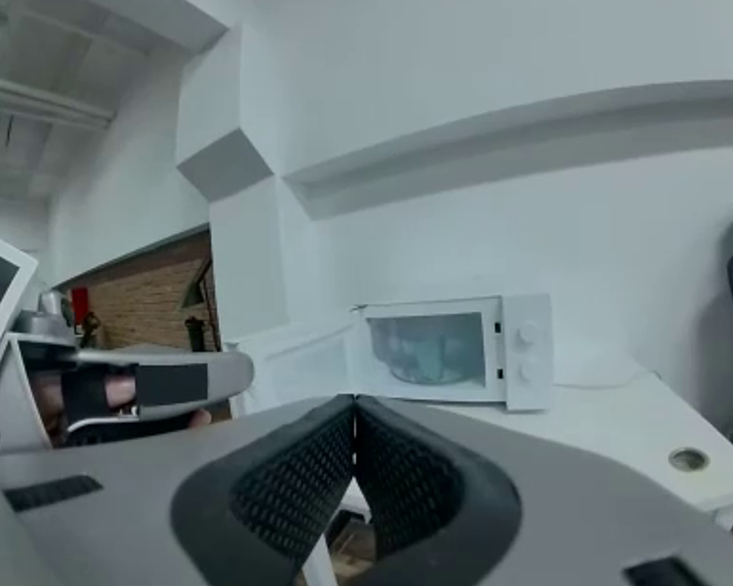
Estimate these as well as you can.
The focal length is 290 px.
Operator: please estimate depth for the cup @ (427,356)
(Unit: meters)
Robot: About 0.692 m from the camera.
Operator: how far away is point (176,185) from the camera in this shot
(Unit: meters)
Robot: 1.290 m from the camera.
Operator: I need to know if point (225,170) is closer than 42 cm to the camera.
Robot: No
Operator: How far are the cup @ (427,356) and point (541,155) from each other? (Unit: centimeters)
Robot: 67.1 cm
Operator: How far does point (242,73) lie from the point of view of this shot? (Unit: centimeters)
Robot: It's about 76.4 cm away.
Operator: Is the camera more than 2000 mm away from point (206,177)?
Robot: No
